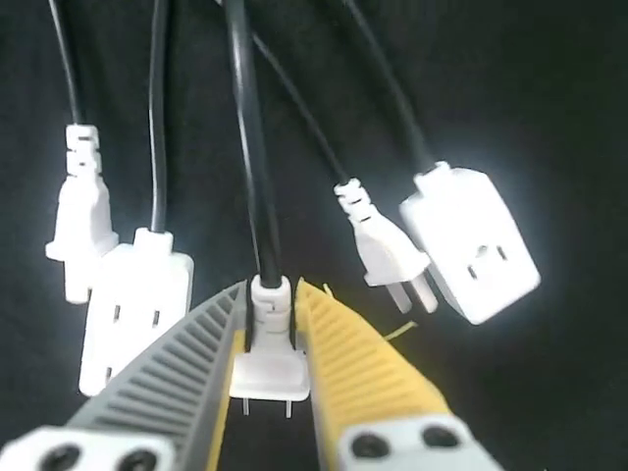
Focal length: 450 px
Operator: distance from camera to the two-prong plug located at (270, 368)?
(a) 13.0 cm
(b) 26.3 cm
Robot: (a)
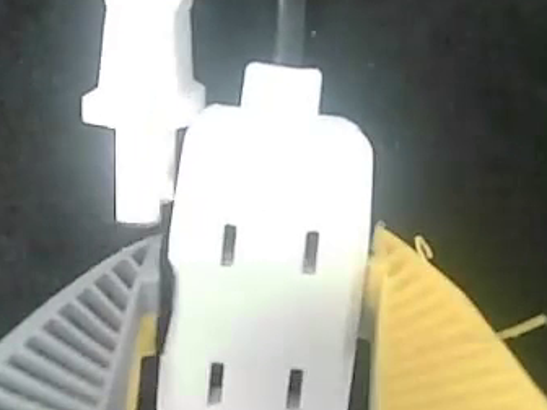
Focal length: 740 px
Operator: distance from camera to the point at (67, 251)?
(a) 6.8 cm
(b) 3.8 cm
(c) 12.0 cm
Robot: (c)
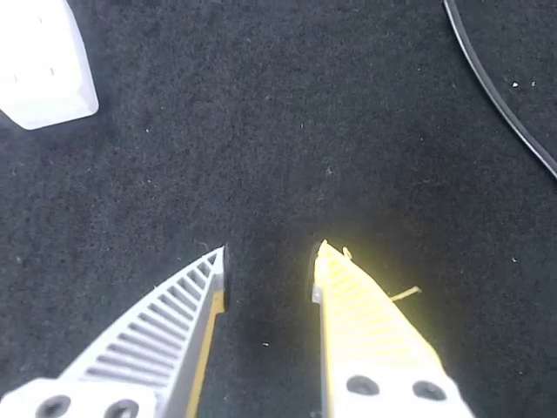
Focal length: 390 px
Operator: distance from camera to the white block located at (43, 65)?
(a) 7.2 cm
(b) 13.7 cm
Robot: (b)
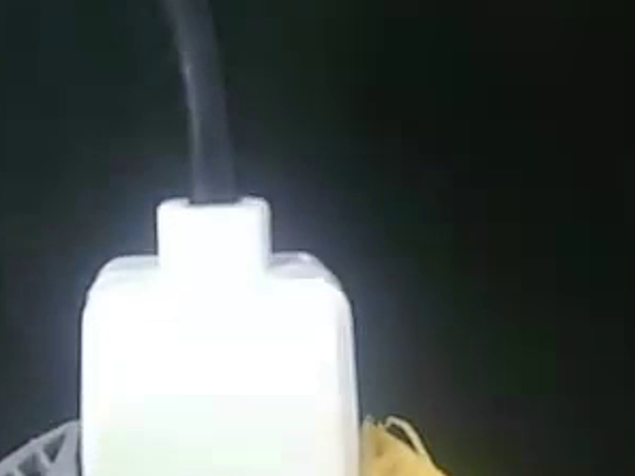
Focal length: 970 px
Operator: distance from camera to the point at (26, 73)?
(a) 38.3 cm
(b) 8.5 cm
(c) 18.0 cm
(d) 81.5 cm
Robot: (c)
